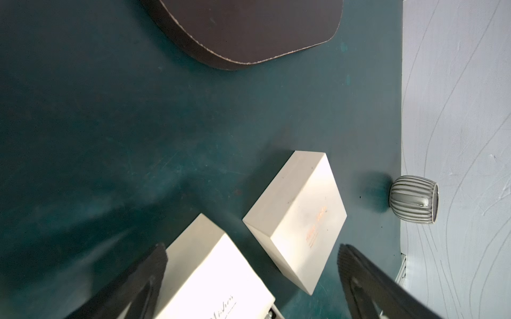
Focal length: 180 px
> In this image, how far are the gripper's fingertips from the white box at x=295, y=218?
0.06 metres.
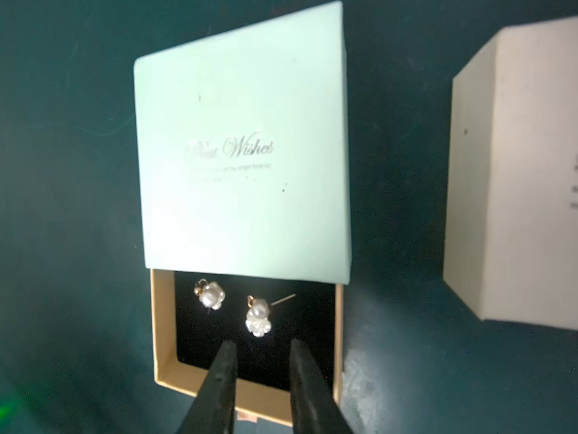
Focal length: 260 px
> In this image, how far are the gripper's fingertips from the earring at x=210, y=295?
0.04 metres.
